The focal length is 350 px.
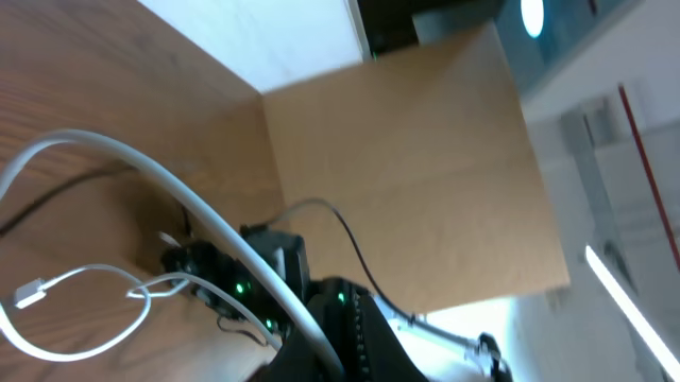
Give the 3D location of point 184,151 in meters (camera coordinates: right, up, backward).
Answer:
(-0.296, 0.075, -0.645)

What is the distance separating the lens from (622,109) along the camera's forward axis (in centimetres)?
262.3

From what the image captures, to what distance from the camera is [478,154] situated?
1.025 m

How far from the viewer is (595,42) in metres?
1.848

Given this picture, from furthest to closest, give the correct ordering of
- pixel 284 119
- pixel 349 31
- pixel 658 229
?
pixel 658 229 > pixel 284 119 > pixel 349 31

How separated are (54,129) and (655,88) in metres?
3.321

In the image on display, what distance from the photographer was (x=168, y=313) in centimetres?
50.7

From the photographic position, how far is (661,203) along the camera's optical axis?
2470mm

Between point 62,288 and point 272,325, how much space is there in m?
0.228

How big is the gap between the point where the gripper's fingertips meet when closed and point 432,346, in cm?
37.8

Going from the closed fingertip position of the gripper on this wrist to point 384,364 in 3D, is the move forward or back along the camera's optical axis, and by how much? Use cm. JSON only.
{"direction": "back", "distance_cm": 3.7}

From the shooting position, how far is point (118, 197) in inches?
18.41

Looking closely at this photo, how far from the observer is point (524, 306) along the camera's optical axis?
2.950 metres

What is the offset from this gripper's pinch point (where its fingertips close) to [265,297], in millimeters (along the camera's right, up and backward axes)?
(-90, -91, -309)

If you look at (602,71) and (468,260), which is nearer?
(468,260)

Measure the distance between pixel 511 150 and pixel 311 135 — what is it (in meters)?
0.603

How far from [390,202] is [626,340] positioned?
3.066 meters

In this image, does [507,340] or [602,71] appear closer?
[602,71]

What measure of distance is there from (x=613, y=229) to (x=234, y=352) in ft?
10.253

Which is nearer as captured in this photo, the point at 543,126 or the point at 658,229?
the point at 658,229

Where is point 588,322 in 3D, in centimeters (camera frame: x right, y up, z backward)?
(206.7, -110.2, -287.3)

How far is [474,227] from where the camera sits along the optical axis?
1023mm

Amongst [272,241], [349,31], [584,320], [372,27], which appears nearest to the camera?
[272,241]

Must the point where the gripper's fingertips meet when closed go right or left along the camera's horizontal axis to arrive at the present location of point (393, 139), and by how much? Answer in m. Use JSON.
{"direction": "right", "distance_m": 0.158}

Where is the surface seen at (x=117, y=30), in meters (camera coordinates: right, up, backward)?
(-0.360, 0.258, -0.546)

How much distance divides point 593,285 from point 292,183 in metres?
3.006

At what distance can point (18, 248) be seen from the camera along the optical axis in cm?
33.5
